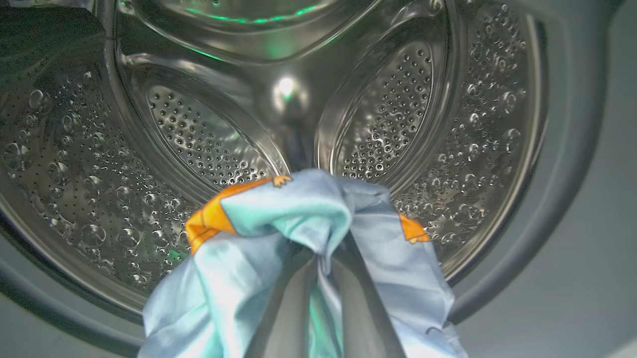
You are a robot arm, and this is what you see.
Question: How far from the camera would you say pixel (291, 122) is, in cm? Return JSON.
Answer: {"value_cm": 39.0}

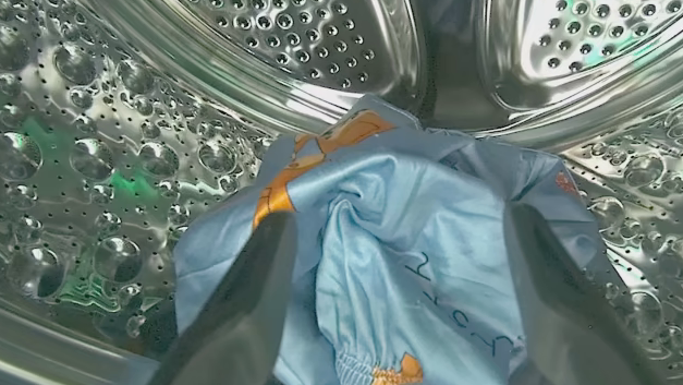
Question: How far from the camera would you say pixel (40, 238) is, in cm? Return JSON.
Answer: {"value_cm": 28.1}

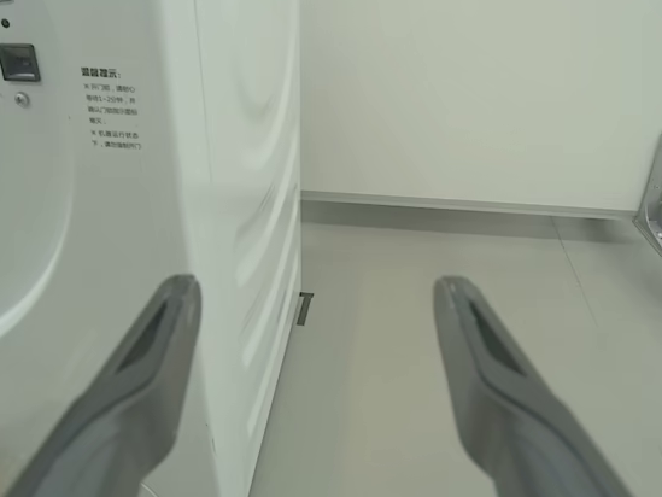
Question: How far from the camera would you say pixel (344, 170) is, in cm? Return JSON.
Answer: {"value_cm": 109.4}

